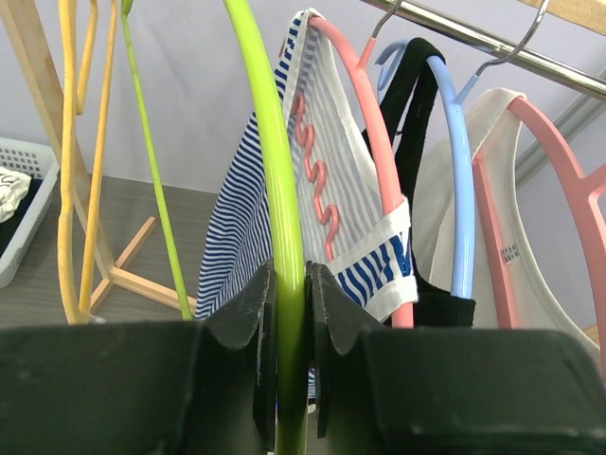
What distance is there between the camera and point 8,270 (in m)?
0.557

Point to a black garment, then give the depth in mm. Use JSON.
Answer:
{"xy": [409, 154], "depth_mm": 302}

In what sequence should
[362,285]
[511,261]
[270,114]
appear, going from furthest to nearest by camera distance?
1. [511,261]
2. [362,285]
3. [270,114]

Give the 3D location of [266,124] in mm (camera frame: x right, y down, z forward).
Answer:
(-13, -35, 128)

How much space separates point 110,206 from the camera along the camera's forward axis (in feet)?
2.363

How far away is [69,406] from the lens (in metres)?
0.030

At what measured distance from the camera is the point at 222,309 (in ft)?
0.310

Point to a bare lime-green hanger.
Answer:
(276,190)

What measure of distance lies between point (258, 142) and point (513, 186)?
0.851ft

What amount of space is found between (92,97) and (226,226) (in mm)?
339

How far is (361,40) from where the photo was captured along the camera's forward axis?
1.781 ft

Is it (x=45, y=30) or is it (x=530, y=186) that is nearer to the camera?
(x=45, y=30)

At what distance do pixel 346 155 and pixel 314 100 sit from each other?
83mm

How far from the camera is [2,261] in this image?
1.678ft

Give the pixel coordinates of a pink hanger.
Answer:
[376, 132]

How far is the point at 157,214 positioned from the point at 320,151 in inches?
20.75

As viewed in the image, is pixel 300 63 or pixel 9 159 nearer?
pixel 300 63

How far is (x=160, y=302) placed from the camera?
25.01 inches

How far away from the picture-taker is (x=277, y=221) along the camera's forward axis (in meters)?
0.123

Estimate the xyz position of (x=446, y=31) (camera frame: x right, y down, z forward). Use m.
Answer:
(0.086, -0.118, 0.222)
